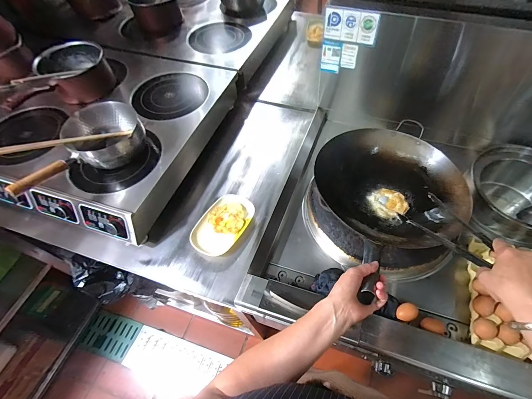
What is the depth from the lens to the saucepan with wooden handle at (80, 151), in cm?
80.5
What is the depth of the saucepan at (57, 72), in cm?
95.2
